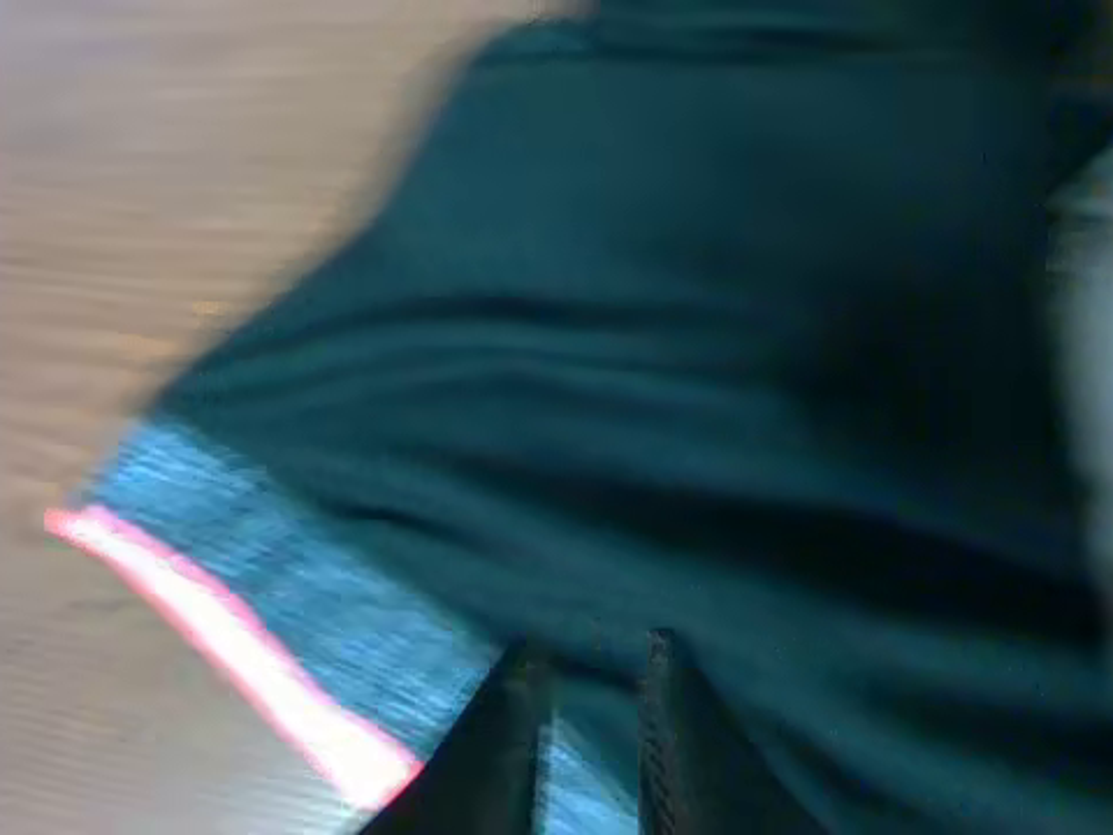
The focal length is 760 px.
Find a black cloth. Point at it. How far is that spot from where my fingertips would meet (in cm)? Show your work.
Where the fingertips would meet: pixel (592, 690), depth: about 9.5 cm
Black cloth: pixel (650, 390), depth: about 21.1 cm
Forward = object depth - fingertip depth = 21.1 - 9.5 = 11.6 cm
Right of the fingertips: about 1.6 cm
Down from the fingertips: about -4.1 cm
Total distance = sqrt(forward^2 + right^2 + down^2) = sqrt(11.6^2 + 1.6^2 + (-4.1)^2) = 12.4 cm
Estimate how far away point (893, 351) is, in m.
0.199
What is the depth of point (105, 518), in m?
0.242
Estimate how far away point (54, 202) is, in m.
0.262
